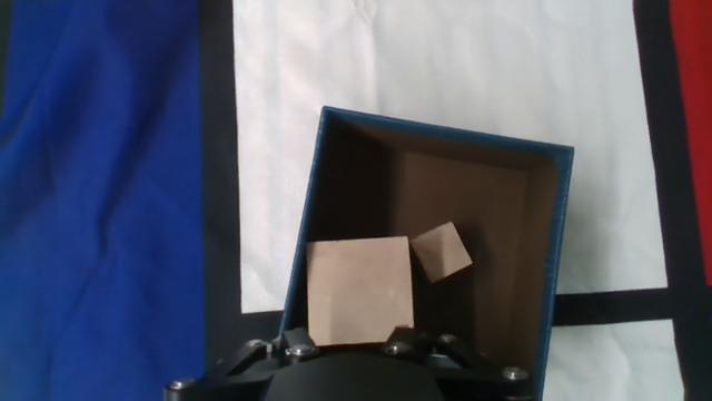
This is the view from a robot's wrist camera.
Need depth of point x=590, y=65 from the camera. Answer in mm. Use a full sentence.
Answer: From the lens, point x=590, y=65 is about 368 millimetres away.
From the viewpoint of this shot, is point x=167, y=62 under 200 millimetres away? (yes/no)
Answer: no
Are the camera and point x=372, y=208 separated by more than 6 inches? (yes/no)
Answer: yes
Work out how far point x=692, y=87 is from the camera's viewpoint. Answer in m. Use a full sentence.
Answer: Point x=692, y=87 has a depth from the camera of 0.366 metres.
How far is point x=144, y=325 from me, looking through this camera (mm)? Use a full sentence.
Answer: The z-distance from the camera to point x=144, y=325 is 342 millimetres.
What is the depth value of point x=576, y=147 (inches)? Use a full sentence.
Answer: Point x=576, y=147 lies at roughly 14.2 inches from the camera.
